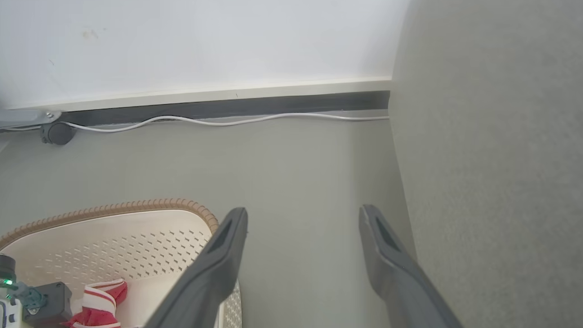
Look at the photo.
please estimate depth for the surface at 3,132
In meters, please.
0.739
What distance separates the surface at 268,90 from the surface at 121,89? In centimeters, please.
34.3
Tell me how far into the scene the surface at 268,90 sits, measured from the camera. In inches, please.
24.3
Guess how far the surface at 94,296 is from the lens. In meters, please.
0.310
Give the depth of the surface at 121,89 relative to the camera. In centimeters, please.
65.6
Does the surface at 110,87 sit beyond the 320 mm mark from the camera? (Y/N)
Y
